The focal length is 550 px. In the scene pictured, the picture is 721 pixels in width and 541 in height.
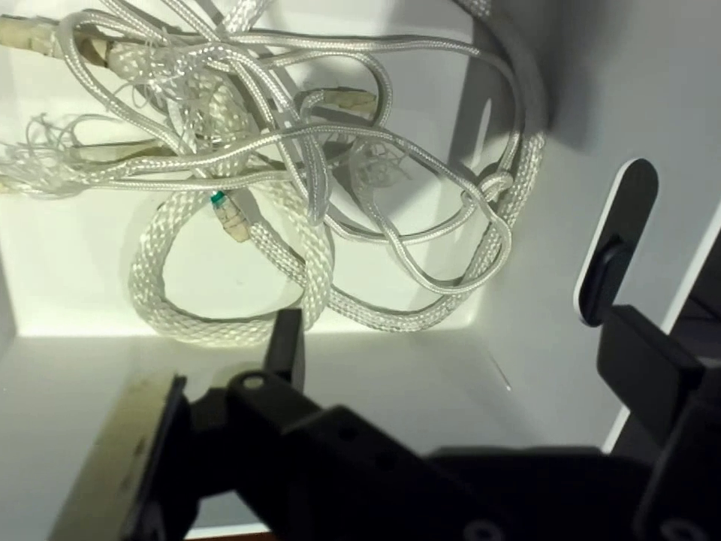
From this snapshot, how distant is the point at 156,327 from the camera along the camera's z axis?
1.293 feet

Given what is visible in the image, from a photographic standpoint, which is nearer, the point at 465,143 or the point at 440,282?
the point at 465,143

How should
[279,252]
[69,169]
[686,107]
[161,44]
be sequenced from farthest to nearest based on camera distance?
[279,252] > [69,169] > [161,44] > [686,107]

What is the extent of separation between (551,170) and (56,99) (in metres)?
0.306

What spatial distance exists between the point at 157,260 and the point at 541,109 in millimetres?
273

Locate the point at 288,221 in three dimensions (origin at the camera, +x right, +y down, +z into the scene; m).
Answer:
(-0.049, -0.033, 0.371)

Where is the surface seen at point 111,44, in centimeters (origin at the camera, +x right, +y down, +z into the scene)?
(-13.1, -11.9, 28.9)

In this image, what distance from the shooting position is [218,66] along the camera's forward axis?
12.12 inches

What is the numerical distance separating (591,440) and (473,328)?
14.6 centimetres

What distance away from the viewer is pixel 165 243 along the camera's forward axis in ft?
1.202

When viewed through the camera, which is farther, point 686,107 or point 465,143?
point 465,143

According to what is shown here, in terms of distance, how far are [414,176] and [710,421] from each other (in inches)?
11.92

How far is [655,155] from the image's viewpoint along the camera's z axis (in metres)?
0.278

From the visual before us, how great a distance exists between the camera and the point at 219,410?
0.382ft

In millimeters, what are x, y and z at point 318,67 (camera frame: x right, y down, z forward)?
(-26, -124, 335)

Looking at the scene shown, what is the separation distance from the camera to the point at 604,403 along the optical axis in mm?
313

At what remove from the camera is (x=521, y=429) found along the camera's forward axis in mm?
365

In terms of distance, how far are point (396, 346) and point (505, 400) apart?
93 mm

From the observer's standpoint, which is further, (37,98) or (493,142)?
(493,142)

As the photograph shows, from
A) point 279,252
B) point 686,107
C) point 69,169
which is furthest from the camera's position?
point 279,252

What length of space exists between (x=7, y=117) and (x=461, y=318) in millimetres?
343

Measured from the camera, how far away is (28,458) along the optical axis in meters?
0.311

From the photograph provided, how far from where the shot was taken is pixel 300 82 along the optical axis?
33.7 centimetres
